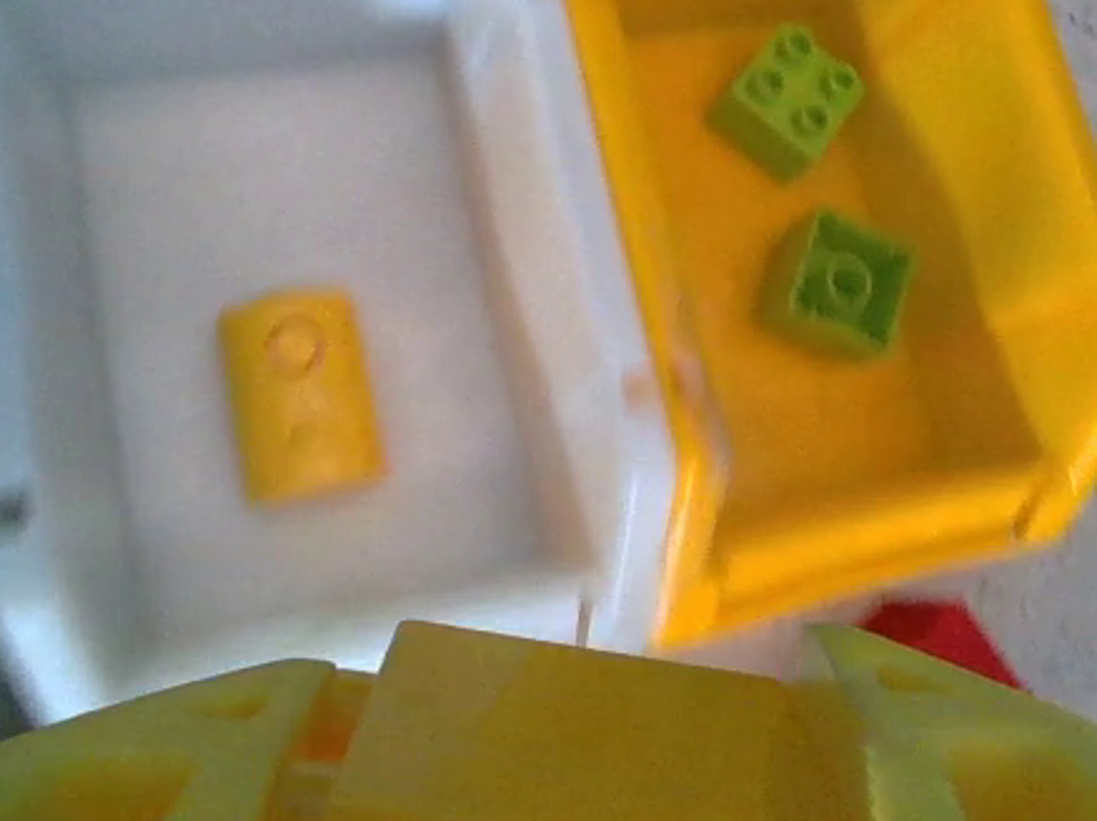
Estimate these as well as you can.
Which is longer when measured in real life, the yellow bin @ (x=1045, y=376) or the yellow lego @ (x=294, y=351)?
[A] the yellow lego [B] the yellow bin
[B] the yellow bin
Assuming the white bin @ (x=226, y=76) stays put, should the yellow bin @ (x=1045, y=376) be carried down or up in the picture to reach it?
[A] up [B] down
[A] up
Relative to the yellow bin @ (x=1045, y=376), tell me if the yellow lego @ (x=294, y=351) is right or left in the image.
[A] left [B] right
[A] left
